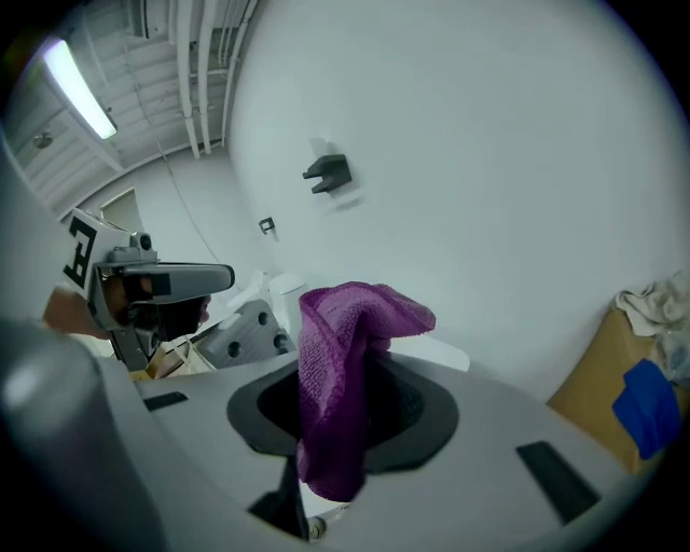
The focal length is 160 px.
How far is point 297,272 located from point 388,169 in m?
1.255

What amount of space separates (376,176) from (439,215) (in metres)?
0.223

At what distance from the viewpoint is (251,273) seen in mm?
2347

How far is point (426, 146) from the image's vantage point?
309mm

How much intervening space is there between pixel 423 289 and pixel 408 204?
281 mm

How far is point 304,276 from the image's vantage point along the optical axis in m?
1.383

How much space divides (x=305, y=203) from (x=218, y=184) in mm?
2179

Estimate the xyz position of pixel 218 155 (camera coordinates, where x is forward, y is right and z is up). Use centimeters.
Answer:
(178.2, -193.5, 177.6)

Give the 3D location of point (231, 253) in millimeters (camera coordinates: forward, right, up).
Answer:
(2149, -1715, 280)

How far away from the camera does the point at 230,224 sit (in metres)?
2.084

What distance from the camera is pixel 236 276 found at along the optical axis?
2.232 metres

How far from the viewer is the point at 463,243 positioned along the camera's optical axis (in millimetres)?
358

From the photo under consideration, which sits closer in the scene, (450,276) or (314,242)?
(450,276)

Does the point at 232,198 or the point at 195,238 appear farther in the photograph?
the point at 232,198

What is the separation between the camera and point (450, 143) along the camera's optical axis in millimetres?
269

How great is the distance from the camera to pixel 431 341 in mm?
455

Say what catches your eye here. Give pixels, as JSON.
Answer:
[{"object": "cloth", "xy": [343, 373]}]

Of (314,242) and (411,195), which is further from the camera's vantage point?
(314,242)
